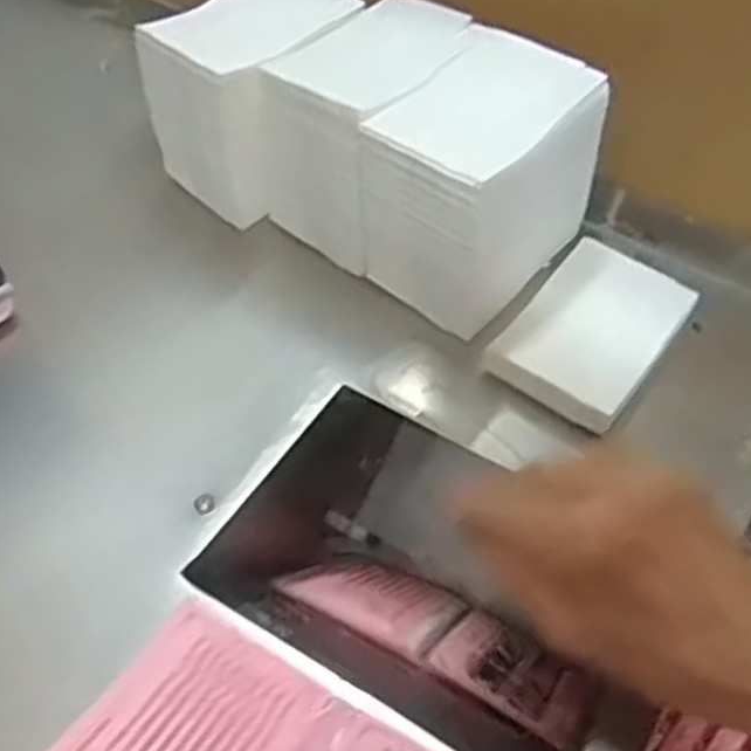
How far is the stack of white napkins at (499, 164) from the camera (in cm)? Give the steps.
Edges: (473, 25), (473, 337)
True size ≈ 15.2 cm
Size in the image = 337 − 25 = 312 px
Focal length ≈ 880 px
Depth = focal length × true size ÷ size in the image = 880 × 15.2 ÷ 312 = 42.9 cm
